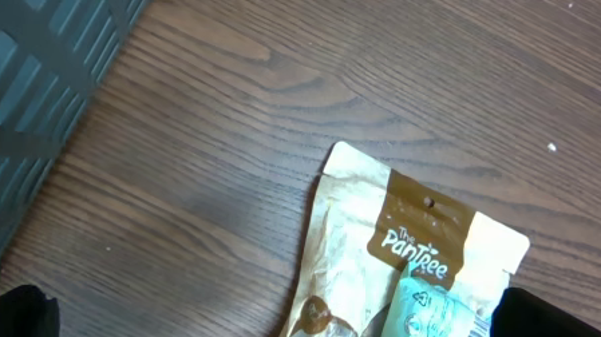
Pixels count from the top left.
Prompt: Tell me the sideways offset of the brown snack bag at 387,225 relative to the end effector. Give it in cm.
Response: 8.2 centimetres to the right.

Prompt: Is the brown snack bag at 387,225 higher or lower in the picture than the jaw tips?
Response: Higher.

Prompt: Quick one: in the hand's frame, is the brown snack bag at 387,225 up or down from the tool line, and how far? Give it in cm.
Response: 9.0 centimetres down.

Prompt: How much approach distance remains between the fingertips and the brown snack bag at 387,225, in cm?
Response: Approximately 16.3 centimetres.

